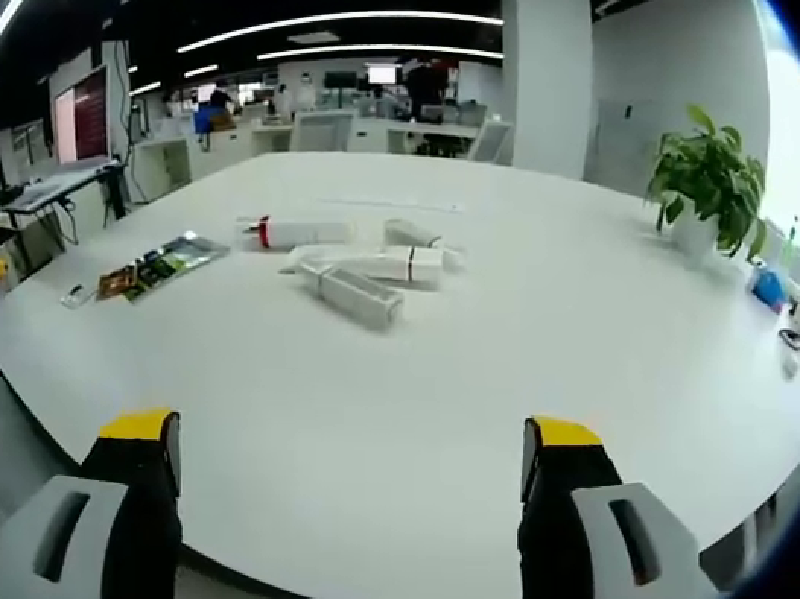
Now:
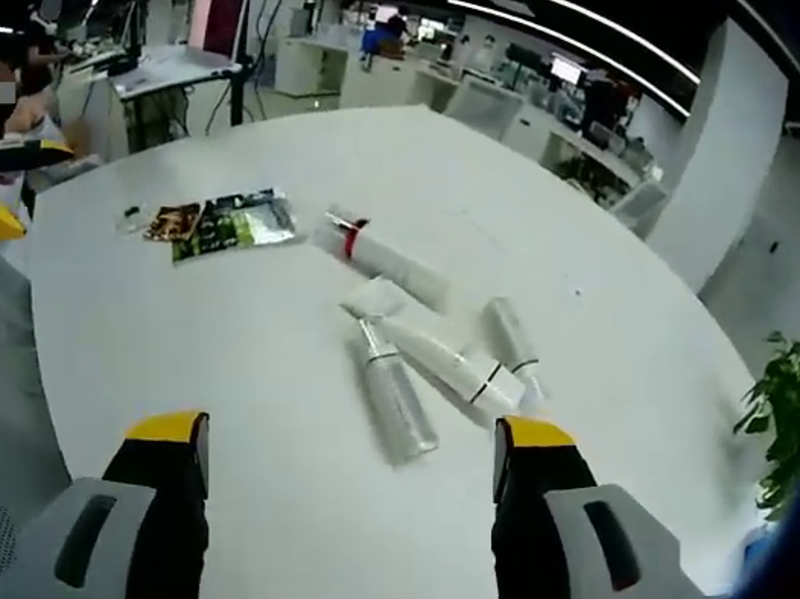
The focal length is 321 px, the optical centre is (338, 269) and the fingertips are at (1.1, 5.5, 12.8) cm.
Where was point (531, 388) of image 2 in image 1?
[446, 252]
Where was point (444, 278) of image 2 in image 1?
[346, 223]
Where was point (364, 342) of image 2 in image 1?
[308, 279]
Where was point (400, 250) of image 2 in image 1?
[303, 221]
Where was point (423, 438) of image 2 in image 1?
[385, 298]
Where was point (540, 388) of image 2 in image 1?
[452, 250]
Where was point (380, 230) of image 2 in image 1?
[282, 217]
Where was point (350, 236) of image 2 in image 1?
[262, 230]
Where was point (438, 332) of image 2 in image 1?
[357, 250]
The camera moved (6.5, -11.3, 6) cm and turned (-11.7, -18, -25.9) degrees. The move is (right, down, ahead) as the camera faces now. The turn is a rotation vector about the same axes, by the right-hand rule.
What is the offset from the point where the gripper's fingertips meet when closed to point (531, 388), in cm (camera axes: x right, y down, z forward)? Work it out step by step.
Same point in image 1: (446, 252)
Lens distortion: too large to triangulate
Depth ≈ 24.4 cm
Right of the camera ≈ 17.9 cm
Down from the camera ≈ 11.0 cm
From the fingertips = (right, down, depth) - fingertips = (17.9, 11.0, 24.4) - (1.1, 5.5, 12.8) = (16.8, 5.5, 11.6) cm
Is that point where the fingertips would close? no
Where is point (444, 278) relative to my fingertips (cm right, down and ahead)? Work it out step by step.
Same point in image 1: (346, 223)
Lens distortion: small
Corrected for the turn = (346, 223) rotated by (11.7, 18, 25.9) degrees = (490, 183)
Disparity in y = 183 - 278 = -95 px
Pixels from centre = 183 - 269 = -86 px
Depth = (focal length * move down - pixels from centre * move ahead) / disparity = (321 * (-11.3) - (-86) * 6) / (-95) = (-3627.3 - (-516)) / (-95) = -3111.3 / (-95) = 32.8 cm
Right of the camera ≈ 11.3 cm
Down from the camera ≈ 1.0 cm
From the fingertips = (right, down, depth) - fingertips = (11.3, 1.0, 32.8) - (1.1, 5.5, 12.8) = (10.2, -4.5, 20.0) cm
Is that point where the fingertips would close? no
